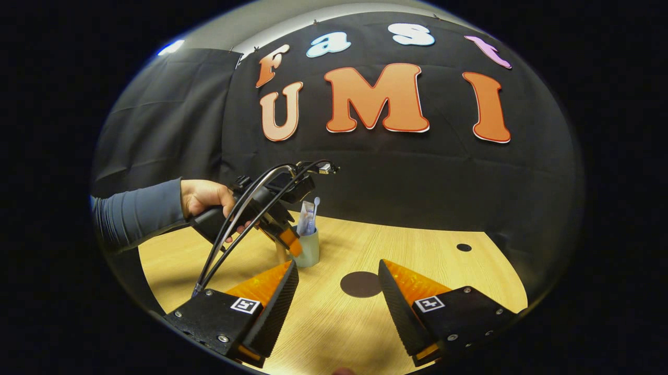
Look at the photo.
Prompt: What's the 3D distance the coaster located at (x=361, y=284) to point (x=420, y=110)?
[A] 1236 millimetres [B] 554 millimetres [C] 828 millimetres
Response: [B] 554 millimetres

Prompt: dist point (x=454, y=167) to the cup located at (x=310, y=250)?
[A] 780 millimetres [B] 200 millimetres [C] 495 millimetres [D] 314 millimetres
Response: [C] 495 millimetres

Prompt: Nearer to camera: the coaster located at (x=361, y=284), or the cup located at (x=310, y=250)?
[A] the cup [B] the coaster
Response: [B] the coaster

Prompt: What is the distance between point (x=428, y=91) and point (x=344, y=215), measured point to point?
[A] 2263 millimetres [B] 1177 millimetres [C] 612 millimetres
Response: [C] 612 millimetres

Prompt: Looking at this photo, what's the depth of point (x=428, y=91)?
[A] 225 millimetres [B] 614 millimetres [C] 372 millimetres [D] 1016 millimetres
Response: [C] 372 millimetres

